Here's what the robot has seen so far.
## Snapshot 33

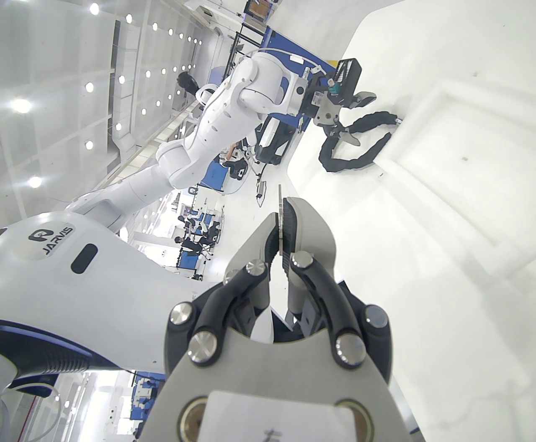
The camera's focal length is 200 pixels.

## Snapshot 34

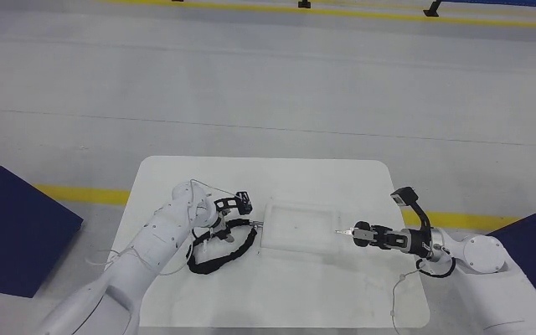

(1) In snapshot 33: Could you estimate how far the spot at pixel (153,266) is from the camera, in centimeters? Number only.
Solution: 45.1
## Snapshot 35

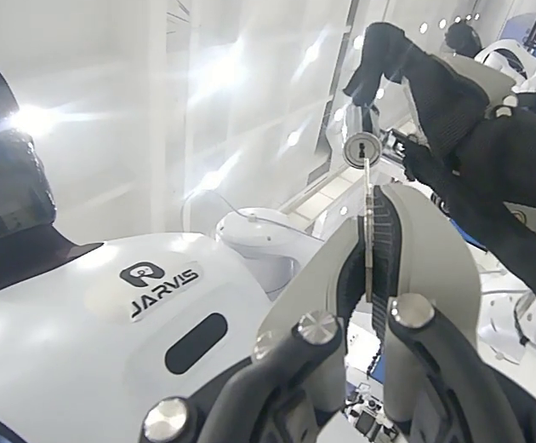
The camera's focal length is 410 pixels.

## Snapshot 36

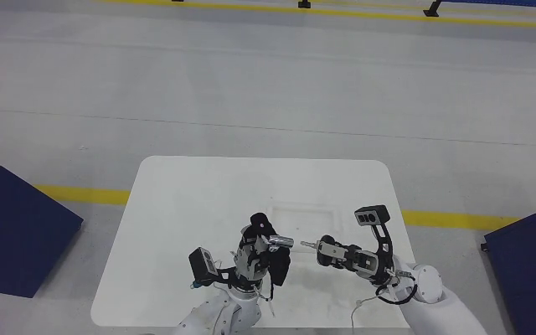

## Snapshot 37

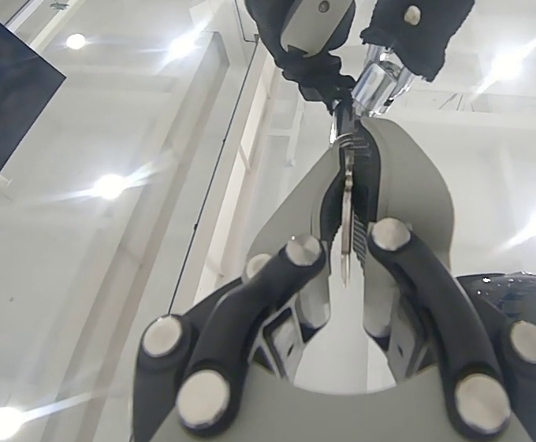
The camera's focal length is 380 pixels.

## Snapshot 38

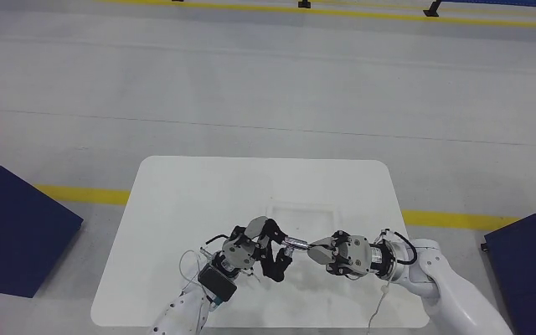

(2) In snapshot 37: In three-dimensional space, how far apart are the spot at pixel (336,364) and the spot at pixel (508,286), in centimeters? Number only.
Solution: 300.2
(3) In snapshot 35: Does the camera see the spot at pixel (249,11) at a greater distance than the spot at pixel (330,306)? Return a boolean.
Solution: True
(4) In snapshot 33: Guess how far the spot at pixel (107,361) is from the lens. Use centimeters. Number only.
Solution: 34.2
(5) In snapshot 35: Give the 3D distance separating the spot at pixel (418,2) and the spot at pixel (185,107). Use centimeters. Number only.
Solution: 423.5
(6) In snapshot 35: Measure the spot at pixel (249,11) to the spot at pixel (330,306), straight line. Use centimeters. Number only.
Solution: 459.7
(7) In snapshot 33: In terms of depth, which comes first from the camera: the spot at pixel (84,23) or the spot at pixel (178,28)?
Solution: spot at pixel (84,23)
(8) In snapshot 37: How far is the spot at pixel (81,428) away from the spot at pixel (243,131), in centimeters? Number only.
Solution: 304.2
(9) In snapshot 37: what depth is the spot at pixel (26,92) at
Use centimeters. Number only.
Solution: 316.9
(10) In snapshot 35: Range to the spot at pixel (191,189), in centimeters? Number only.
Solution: 470.9
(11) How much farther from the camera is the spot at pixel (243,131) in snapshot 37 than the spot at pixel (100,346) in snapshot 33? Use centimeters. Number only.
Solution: 373.0
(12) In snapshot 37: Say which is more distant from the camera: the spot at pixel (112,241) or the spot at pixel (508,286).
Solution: spot at pixel (112,241)
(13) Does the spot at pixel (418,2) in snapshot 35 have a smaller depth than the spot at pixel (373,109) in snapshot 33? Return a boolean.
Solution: False
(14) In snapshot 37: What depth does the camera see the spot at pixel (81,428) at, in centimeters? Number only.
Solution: 383.2
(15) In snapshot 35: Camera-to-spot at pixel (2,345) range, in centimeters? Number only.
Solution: 35.2
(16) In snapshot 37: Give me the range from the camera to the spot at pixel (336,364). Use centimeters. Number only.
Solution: 328.1
